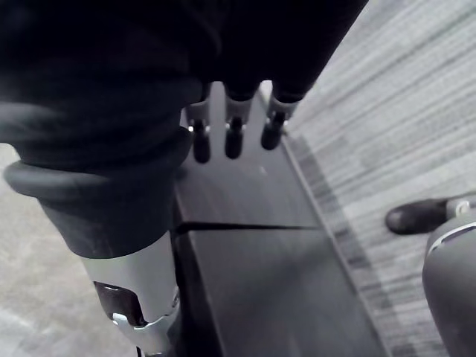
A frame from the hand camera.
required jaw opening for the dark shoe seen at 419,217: 7 cm
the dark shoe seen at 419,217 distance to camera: 48 cm
